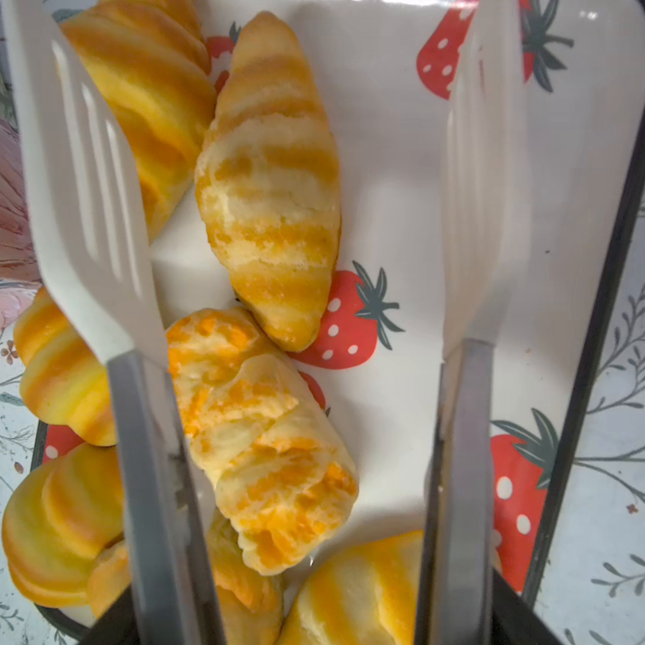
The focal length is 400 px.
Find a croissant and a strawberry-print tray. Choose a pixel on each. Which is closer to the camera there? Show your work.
Croissant: at (267, 170), depth ≈ 16.0 cm
Strawberry-print tray: at (381, 48), depth ≈ 19.2 cm
Depths: 16.0 < 19.2
Closer: croissant
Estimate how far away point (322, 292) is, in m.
0.18
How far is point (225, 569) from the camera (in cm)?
17.0
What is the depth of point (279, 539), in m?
0.17
